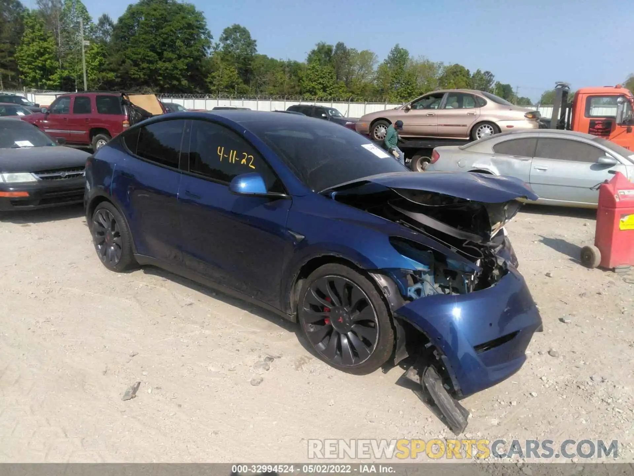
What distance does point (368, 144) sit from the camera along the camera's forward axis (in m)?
4.85

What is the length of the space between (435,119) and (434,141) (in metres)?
1.72

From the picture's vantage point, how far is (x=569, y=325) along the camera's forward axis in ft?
14.7

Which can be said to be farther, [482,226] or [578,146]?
[578,146]

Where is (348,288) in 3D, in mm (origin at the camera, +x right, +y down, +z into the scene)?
(216, 345, 3486)

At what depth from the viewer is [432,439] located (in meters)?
3.01

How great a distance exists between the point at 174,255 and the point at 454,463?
2981 millimetres

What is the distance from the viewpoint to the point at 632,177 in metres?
7.92

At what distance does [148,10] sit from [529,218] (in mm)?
76760

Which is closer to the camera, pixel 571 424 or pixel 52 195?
pixel 571 424

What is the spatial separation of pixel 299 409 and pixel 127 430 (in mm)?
1046

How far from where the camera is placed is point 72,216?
8.13 m

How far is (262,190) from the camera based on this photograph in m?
3.83

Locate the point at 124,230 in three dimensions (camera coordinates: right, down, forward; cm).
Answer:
(-195, -7, 515)

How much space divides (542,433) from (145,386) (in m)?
2.58

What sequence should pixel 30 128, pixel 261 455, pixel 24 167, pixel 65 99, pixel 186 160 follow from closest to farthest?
pixel 261 455
pixel 186 160
pixel 24 167
pixel 30 128
pixel 65 99

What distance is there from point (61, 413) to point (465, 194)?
2.90 meters

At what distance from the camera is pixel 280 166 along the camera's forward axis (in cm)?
396

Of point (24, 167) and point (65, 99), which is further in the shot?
point (65, 99)

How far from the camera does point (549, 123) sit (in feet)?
48.8

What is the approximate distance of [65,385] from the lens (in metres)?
3.51

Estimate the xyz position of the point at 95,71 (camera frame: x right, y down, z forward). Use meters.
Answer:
(-28.53, -21.39, 65.56)

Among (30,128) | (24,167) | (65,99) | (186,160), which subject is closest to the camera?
(186,160)
